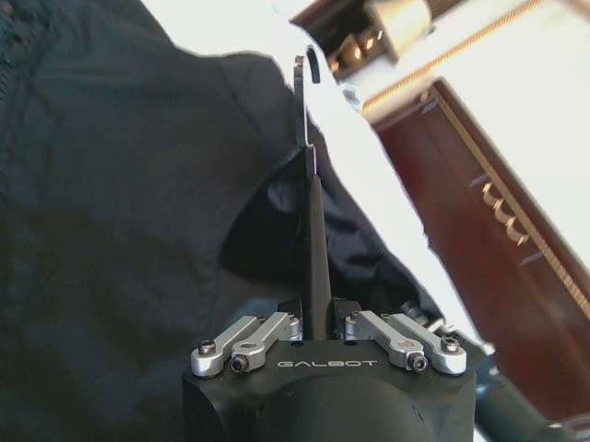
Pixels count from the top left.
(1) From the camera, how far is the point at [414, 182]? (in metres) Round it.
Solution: about 2.1 m
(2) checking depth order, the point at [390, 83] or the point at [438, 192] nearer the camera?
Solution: the point at [438, 192]
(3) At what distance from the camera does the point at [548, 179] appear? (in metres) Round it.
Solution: about 1.8 m
